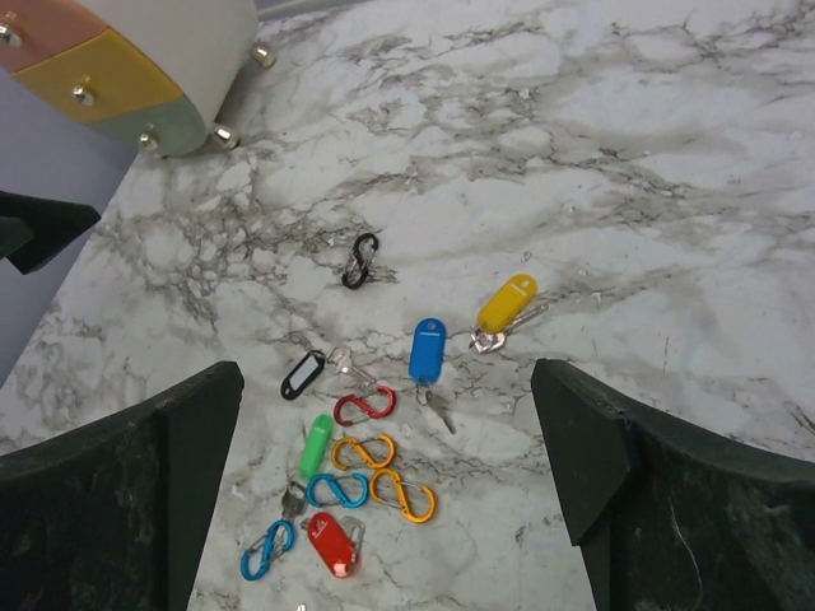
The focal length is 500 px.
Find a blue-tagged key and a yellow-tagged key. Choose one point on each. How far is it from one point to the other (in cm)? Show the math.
Blue-tagged key: pixel (431, 334), depth ≈ 35.5 cm
Yellow-tagged key: pixel (516, 293), depth ≈ 33.6 cm
Gap in the image plane ≈ 6.3 cm
Depth gap = 35.5 - 33.6 = 1.9 cm
Distance = sqrt(gap in the image plane^2 + depth gap^2) = sqrt(6.3^2 + 1.9^2) = 6.6 cm
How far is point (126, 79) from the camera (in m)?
0.49
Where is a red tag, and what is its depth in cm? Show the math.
Position in the image: (329, 540)
Opposite edges: (314, 516), (352, 573)
Span in pixels = sqrt((352 - 314)^2 + (573 - 516)^2) = 69 px
Actual span ≈ 4.7 cm
Depth = focal length * actual span / span in pixels = 500 * 4.7 / 69 = 34.1 cm
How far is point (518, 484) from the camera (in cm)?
29.1
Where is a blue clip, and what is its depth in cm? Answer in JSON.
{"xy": [268, 541], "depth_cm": 35.5}
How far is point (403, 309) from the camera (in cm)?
38.1
